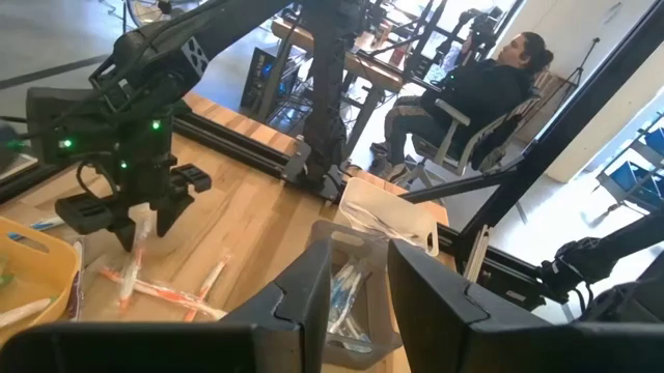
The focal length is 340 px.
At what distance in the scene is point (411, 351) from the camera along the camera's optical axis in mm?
84

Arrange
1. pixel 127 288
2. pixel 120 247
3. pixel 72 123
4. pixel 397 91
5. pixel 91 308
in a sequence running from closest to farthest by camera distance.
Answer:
1. pixel 72 123
2. pixel 91 308
3. pixel 127 288
4. pixel 120 247
5. pixel 397 91

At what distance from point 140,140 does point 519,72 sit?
2.265 meters

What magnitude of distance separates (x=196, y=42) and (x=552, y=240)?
3.434m

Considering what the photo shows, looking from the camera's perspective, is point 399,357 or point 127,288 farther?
point 399,357

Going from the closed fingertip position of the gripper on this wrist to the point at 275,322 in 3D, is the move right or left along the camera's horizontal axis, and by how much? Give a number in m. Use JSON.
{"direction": "left", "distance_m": 0.020}

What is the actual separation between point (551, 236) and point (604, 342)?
3.612 meters

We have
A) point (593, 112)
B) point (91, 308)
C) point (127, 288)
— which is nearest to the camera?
point (91, 308)

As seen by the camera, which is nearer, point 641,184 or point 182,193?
point 182,193

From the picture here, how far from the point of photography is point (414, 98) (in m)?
2.375

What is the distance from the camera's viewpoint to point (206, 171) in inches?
25.90

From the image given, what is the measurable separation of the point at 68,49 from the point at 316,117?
2762mm

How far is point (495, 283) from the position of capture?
0.765 metres

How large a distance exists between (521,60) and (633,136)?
9.739ft

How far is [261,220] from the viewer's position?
0.613 metres

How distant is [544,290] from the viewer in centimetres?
76.1

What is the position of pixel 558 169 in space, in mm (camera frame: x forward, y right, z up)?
(4250, 2865, 260)

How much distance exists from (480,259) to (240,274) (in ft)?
1.568

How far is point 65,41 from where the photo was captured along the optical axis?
8.130 ft

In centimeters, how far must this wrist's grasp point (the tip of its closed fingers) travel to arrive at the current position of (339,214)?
48.9

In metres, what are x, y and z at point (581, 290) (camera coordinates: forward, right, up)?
(0.791, 0.589, -0.240)

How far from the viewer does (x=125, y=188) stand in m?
0.400

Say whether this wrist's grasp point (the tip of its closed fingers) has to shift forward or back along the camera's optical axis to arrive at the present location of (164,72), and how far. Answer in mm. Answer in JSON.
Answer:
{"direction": "forward", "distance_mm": 235}

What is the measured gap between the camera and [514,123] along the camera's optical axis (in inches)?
87.08

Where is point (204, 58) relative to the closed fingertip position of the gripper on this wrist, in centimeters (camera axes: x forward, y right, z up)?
(26.2, -15.4, 16.5)

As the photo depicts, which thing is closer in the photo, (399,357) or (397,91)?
(399,357)

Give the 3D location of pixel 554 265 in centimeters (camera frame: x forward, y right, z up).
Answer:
(76.7, 50.8, -17.5)
